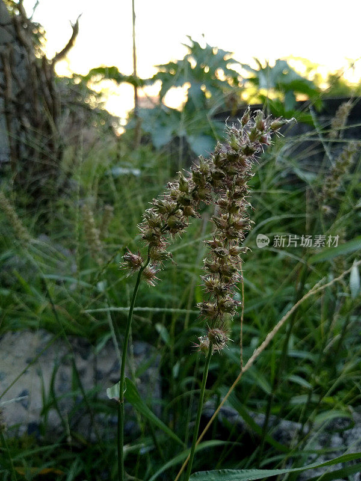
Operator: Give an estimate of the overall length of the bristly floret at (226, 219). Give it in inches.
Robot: 3.3
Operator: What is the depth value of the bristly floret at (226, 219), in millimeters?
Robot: 206
